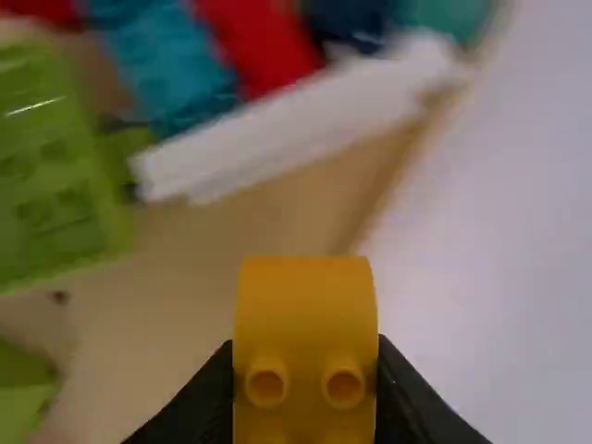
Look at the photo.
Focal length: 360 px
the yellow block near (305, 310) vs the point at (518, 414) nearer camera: The yellow block near (305, 310)
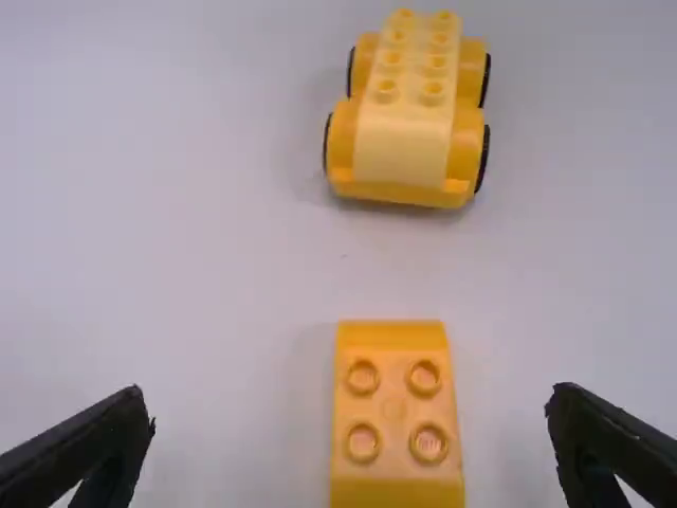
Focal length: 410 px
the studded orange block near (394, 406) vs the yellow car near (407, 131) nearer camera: The studded orange block
